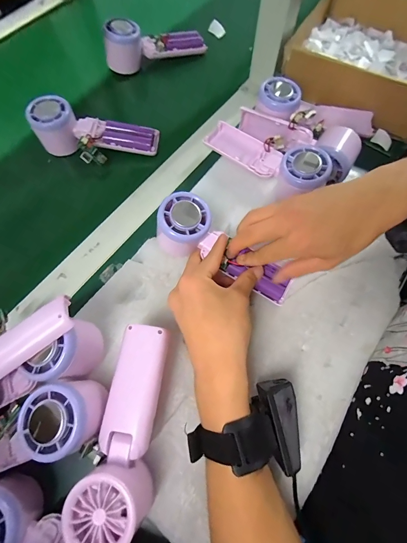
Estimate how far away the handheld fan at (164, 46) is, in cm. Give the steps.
Edges: (104, 46), (207, 46)
True size ≈ 16.3 cm
Size in pixels = 207 - 104 = 103 px
Focal length ≈ 290 px
Distance from the camera = focal length · true size / size in pixels = 290 · 16.3 / 103 = 45.9 cm
